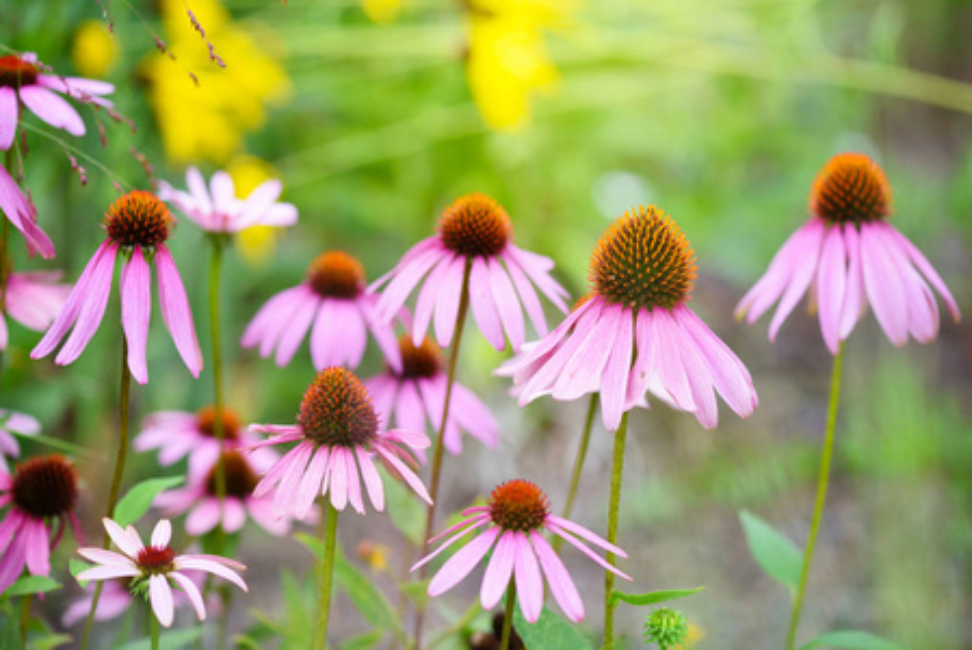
Judging by the image, how wide do you think the flower center disc at (x=644, y=261) is? Reply in plain English. Answer: Around 3.5 centimetres, I'd say.
Edge to edge, how wide is the pink coneflower petal at (x=137, y=313)? Reply in plain English. Answer: Somewhere near 0.9 centimetres.
Estimate the actual length of the pink coneflower petal at (x=137, y=313). Reply in plain English. Answer: Somewhere around 4.4 centimetres.
If I drew a straight line from the pink coneflower petal at (x=137, y=313) to the flower center disc at (x=644, y=261), how long would it be? Reply in plain English. Answer: Roughly 16.8 centimetres in a straight line.
